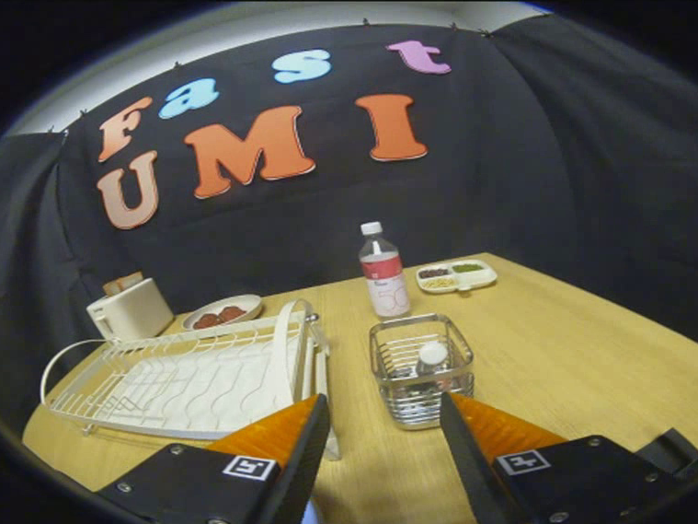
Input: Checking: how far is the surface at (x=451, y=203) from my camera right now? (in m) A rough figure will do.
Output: 0.76 m
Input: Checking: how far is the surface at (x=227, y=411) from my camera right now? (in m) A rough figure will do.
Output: 0.31 m
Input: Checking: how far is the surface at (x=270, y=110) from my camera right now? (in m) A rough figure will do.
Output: 0.68 m
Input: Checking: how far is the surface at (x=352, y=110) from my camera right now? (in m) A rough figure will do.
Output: 0.69 m
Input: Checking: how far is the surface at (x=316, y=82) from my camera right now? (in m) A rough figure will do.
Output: 0.67 m
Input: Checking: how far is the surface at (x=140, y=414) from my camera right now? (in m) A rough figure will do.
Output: 0.30 m
